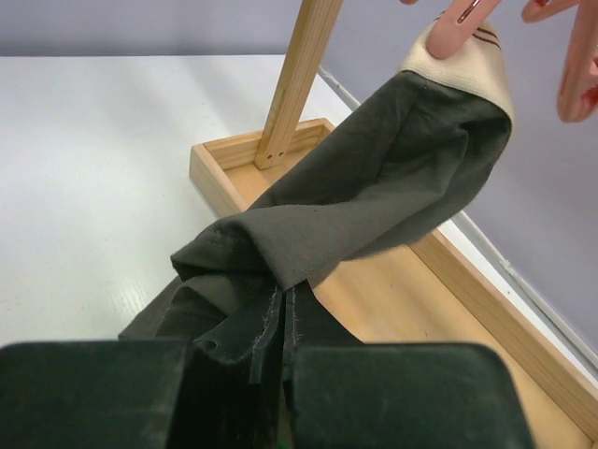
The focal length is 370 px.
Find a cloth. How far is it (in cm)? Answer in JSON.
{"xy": [412, 156], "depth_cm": 17.2}
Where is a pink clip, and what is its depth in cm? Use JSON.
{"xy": [463, 16], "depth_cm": 14.5}
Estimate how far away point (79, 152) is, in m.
0.474
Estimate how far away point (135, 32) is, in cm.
64.0
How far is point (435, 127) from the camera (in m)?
0.162
